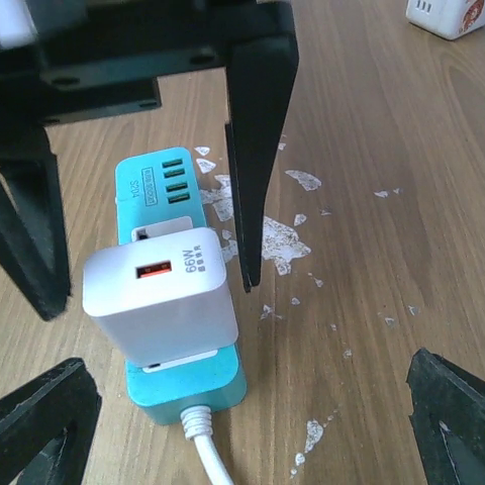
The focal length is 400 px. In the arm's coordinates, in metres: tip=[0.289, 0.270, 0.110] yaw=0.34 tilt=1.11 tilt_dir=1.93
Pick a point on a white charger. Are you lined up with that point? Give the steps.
White charger: pixel (156, 292)
Where the gripper would land if it went straight down: (265, 454)
Offset right in the picture ~ -0.033 m
Offset up in the picture ~ 0.037 m
Picture right, in the arm's axes = (cos(yaw), sin(yaw)) = (cos(0.34), sin(0.34)) = (0.943, 0.333)
Picture up, in the arm's axes = (-sin(yaw), cos(yaw)) = (-0.333, 0.943)
Move = offset right * picture right + offset up * picture up = -0.033 * (0.943, 0.333) + 0.037 * (-0.333, 0.943) = (-0.043, 0.024) m
Goal = tip + move = (0.289, 0.270) + (-0.043, 0.024) = (0.246, 0.294) m
Distance to move = sqrt((-0.043)**2 + 0.024**2) = 0.049 m
Lined up (within 0.02 m)? 0.049 >= 0.02, so no
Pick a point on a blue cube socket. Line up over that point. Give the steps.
Blue cube socket: pixel (156, 184)
Where the gripper would land if it went straight down: (265, 454)
Offset right in the picture ~ -0.059 m
Offset up in the picture ~ 0.141 m
Picture right, in the arm's axes = (cos(yaw), sin(yaw)) = (cos(0.34), sin(0.34)) = (0.943, 0.333)
Picture up, in the arm's axes = (-sin(yaw), cos(yaw)) = (-0.333, 0.943)
Move = offset right * picture right + offset up * picture up = -0.059 * (0.943, 0.333) + 0.141 * (-0.333, 0.943) = (-0.103, 0.113) m
Goal = tip + move = (0.289, 0.270) + (-0.103, 0.113) = (0.186, 0.383) m
Distance to move = sqrt((-0.103)**2 + 0.113**2) = 0.153 m
Lined up before the move (within 0.02 m)? 0.153 >= 0.02, so no
